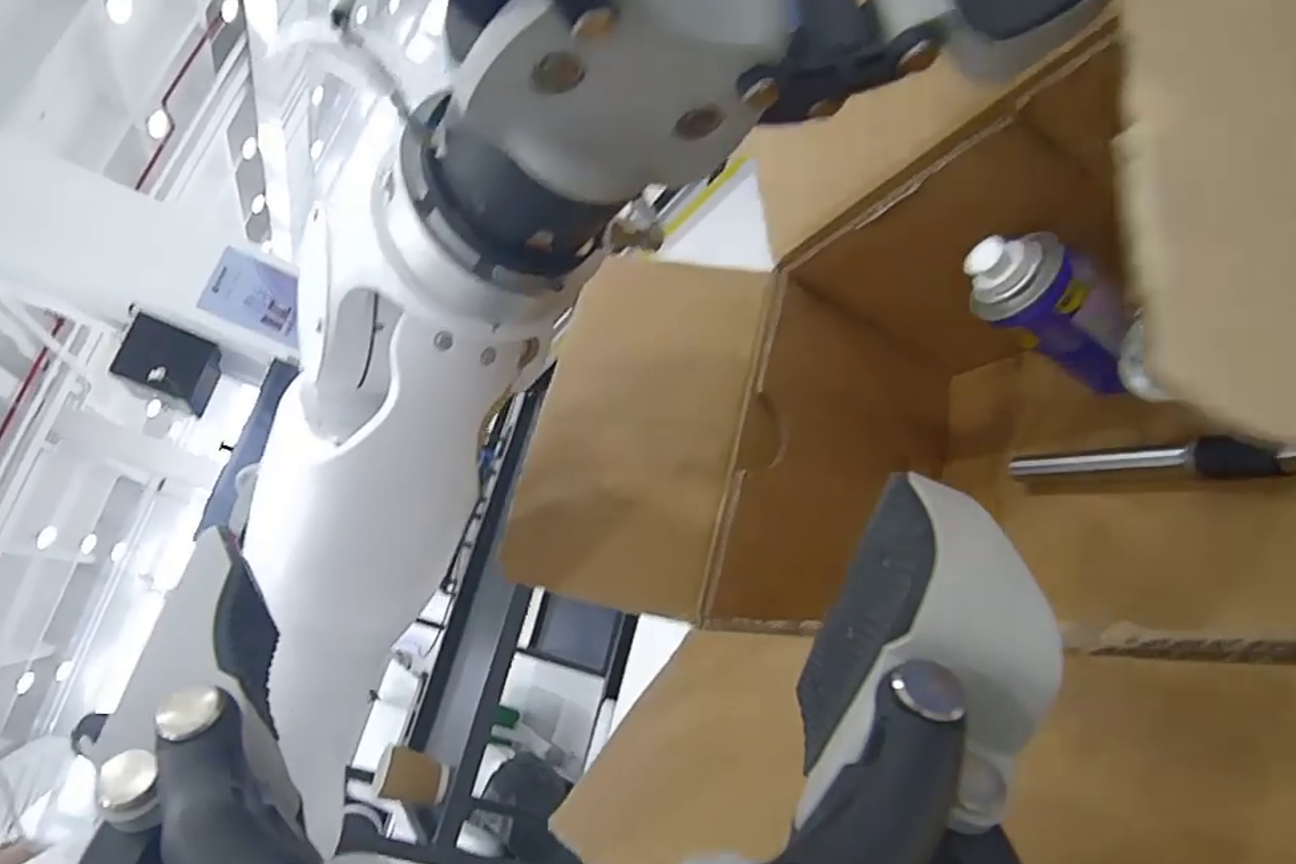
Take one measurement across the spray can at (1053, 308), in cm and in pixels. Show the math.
Actual span: about 4.4 cm
Endpoints: (1030, 346), (1084, 261)
Span in the image = sqrt((1084 - 1030)^2 + (346 - 261)^2) = 101 px
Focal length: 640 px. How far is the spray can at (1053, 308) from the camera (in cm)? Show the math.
Depth = focal length * actual span / span in the image = 640 * 4.4 / 101 = 27.9 cm
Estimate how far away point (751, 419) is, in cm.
37.8
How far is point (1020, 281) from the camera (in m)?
0.28
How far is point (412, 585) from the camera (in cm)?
25.0
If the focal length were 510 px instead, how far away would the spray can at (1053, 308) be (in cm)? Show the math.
Depth = focal length * actual span / span in the image = 510 * 4.4 / 101 = 22.2 cm
